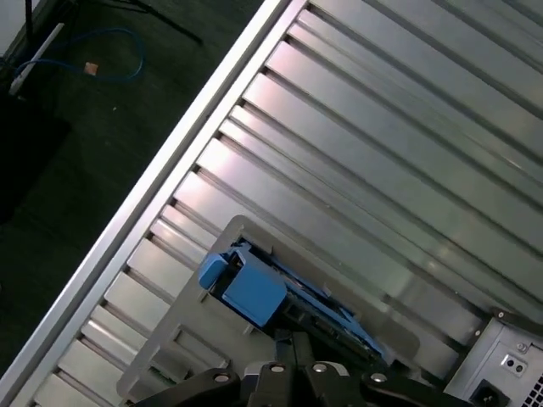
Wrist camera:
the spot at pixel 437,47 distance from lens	33.1 cm
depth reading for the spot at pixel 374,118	33.0 cm
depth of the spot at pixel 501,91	33.1 cm
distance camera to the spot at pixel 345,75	33.2 cm
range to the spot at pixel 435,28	33.2 cm
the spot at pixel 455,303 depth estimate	32.4 cm
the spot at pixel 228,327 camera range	31.3 cm
